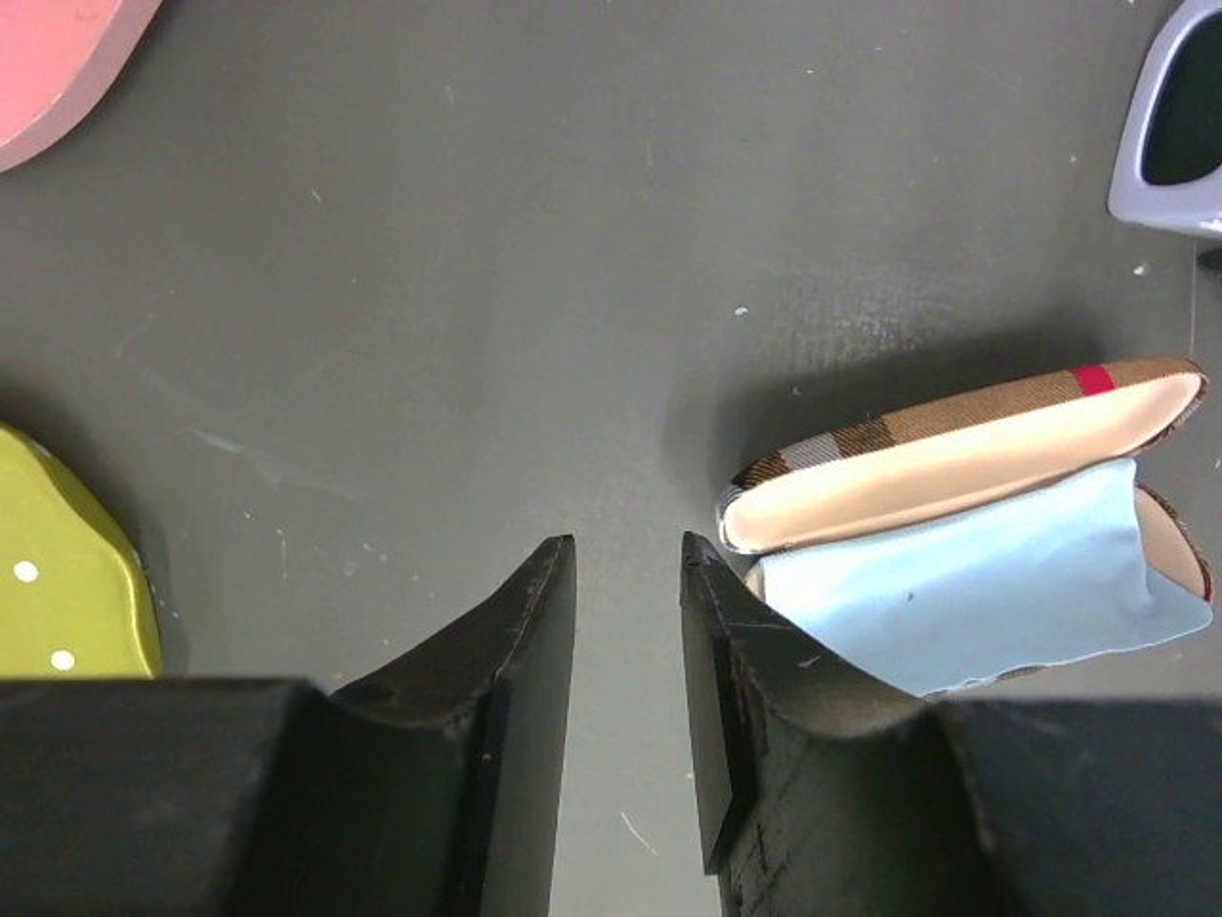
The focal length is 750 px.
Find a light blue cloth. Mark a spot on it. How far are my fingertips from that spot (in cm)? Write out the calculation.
Where the fingertips would meet: pixel (625, 556), depth ≈ 14.9 cm
Light blue cloth: pixel (1037, 577), depth ≈ 26.3 cm
Forward = object depth - fingertip depth = 26.3 - 14.9 = 11.4 cm
Right of the fingertips ≈ 14.7 cm
Down from the fingertips ≈ 2.3 cm
Total distance = √(forward² + right² + down²) = √(11.4² + 14.7² + 2.3²) = 18.7 cm
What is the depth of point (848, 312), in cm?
26.0
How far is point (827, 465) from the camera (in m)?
0.22
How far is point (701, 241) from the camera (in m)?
0.25
